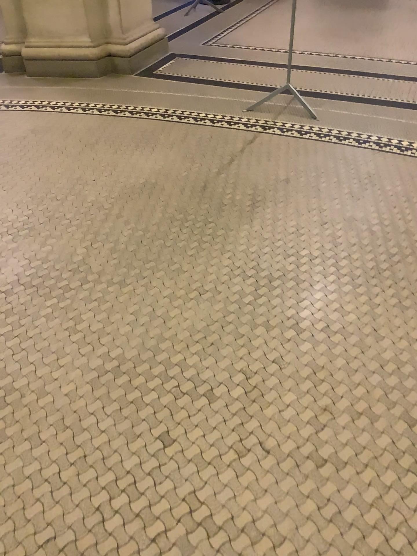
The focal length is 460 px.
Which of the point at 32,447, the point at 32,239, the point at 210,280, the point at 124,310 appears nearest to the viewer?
the point at 32,447

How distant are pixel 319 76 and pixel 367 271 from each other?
256cm

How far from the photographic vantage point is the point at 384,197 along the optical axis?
2.41 m

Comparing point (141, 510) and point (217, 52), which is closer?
point (141, 510)

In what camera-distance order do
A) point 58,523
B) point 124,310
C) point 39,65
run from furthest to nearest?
1. point 39,65
2. point 124,310
3. point 58,523

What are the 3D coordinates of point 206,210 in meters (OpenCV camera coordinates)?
(-0.01, -0.31, 2.34)

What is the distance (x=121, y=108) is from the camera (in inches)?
136

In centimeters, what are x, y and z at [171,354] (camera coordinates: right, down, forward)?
(-13, 29, 163)

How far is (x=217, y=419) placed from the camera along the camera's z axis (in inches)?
56.2

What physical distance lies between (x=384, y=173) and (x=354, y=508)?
1919 mm

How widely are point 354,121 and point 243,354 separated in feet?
7.31

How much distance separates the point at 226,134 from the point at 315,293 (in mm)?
1590

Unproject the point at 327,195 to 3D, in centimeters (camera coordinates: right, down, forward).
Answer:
(63, -40, 243)

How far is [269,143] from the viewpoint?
2.93 m

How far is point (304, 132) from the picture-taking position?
9.99 feet

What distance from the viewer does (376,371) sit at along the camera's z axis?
61.3 inches

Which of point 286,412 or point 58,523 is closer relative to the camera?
point 58,523

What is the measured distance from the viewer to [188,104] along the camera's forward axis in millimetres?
3500

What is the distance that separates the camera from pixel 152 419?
1435 mm

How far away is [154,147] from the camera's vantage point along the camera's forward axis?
293 centimetres

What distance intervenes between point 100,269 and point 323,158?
1.54 m

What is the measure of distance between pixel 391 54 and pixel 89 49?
8.94ft

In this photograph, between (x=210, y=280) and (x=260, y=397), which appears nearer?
(x=260, y=397)
